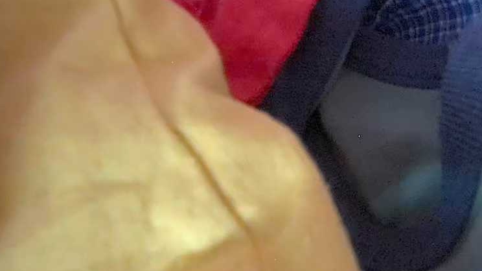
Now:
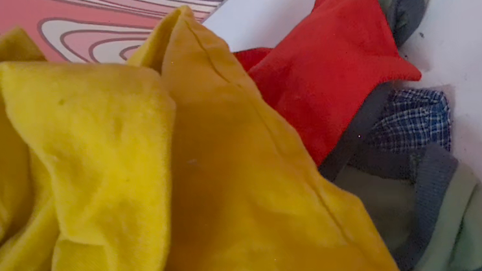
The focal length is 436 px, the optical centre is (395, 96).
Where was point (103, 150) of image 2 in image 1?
out of view
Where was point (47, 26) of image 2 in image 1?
out of view
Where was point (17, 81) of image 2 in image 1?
out of view
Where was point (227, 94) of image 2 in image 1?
out of view
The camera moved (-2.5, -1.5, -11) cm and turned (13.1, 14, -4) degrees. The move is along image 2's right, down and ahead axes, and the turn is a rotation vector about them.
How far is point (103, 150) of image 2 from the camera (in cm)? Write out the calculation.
Same point in image 1: out of view, so can't triangulate
Depth ≈ 14.8 cm
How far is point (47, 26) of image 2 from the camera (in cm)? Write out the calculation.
Same point in image 1: out of view, so can't triangulate
Depth ≈ 50.3 cm
